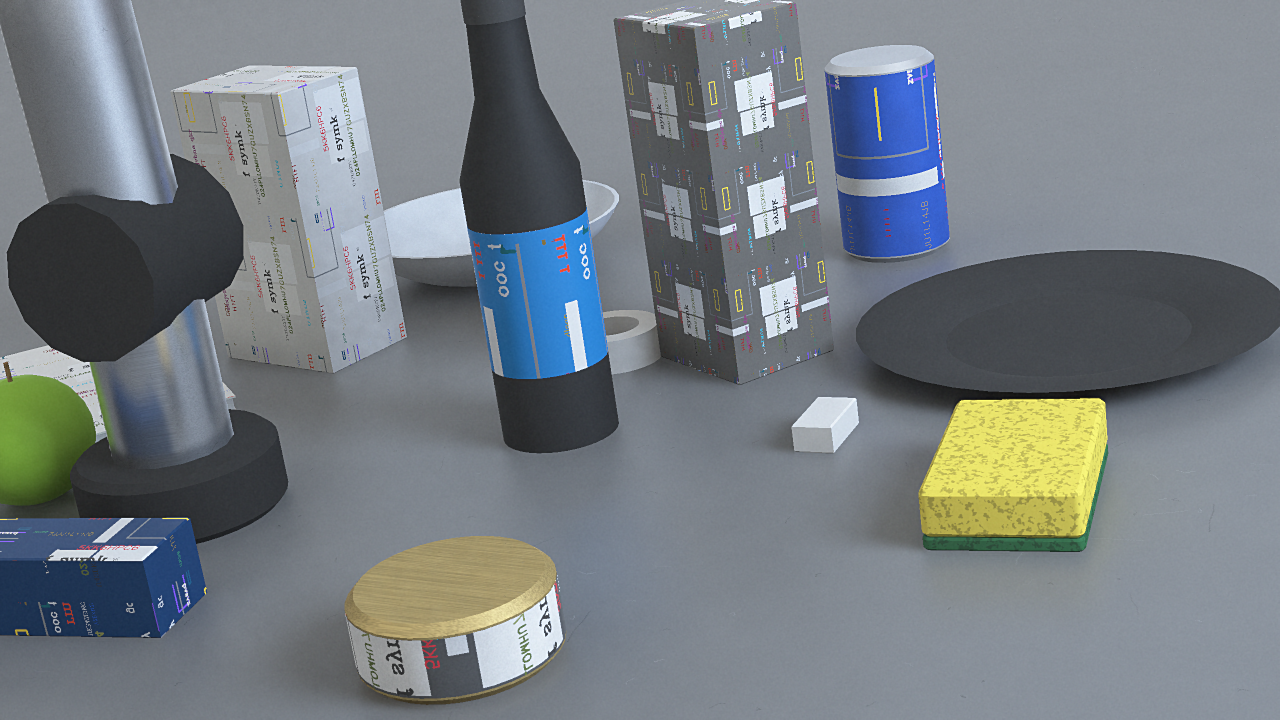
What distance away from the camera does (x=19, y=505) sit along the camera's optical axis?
3.335ft

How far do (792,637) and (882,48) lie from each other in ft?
1.77

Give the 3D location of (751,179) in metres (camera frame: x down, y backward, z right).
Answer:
(-0.093, -1.022, 0.057)

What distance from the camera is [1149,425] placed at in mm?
923

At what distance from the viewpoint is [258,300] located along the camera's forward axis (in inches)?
46.26

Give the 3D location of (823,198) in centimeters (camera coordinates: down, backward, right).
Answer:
(-11.2, -137.1, 12.7)

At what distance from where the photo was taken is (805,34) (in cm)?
194.3

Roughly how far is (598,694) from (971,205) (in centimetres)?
64.1

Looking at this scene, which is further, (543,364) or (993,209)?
(993,209)

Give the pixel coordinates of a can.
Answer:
(888,153)

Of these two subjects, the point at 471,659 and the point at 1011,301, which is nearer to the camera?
the point at 471,659

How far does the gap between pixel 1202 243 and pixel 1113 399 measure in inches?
9.68

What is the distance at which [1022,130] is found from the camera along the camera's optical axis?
147.3 cm

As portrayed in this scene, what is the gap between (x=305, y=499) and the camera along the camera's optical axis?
980 mm

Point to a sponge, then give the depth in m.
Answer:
(1015,476), 0.823 m

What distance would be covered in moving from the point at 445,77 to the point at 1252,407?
1.21 m

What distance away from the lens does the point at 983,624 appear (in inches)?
30.09

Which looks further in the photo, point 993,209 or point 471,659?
point 993,209

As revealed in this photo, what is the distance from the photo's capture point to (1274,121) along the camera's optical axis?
1400 millimetres
